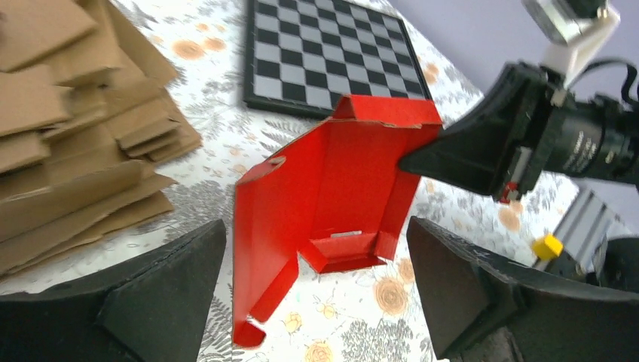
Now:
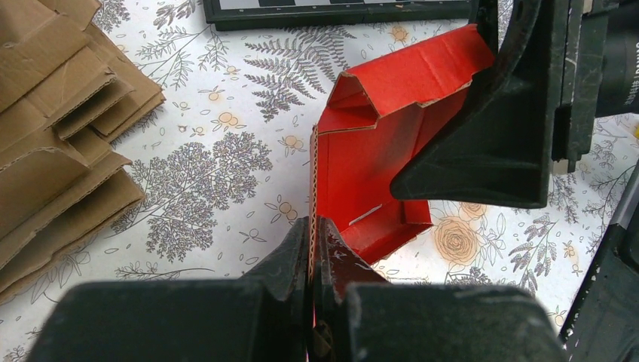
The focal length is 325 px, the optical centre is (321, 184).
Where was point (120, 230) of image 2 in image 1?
[143, 232]
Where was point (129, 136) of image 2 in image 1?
[167, 165]
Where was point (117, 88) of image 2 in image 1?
[177, 132]
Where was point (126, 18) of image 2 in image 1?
[185, 83]
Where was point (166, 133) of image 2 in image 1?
[194, 170]
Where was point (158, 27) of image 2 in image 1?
[205, 94]
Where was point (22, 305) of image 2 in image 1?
[55, 271]
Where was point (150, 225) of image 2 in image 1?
[166, 233]
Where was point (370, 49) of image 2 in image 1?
hidden
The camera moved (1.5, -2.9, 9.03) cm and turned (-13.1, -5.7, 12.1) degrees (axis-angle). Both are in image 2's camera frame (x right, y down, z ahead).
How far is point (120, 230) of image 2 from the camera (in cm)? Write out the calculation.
Match in image 1: (143, 232)
Lens distortion: small
Without the rotation = (143, 232) rotated by (13.1, 5.7, -12.1) degrees = (191, 188)
Parallax in x = 191 - 120 = 71 px
Pixels from centre = 191 - 321 = -130 px
Depth = (focal length * move right - pixels from centre * move ahead) / parallax = (325 * 1.5 - (-130) * 9.03) / 71 = (487.5 - (-1173.9)) / 71 = 1661.4 / 71 = 23.4 cm
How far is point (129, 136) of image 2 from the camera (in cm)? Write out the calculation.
Match in image 1: (167, 165)
Lens distortion: small
Without the rotation = (167, 165) rotated by (13.1, 5.7, -12.1) degrees = (193, 121)
Parallax in x = 193 - 129 = 64 px
Pixels from centre = 193 - 321 = -128 px
Depth = (focal length * move right - pixels from centre * move ahead) / parallax = (325 * 1.5 - (-128) * 9.03) / 64 = (487.5 - (-1155.84)) / 64 = 1643.34 / 64 = 25.7 cm
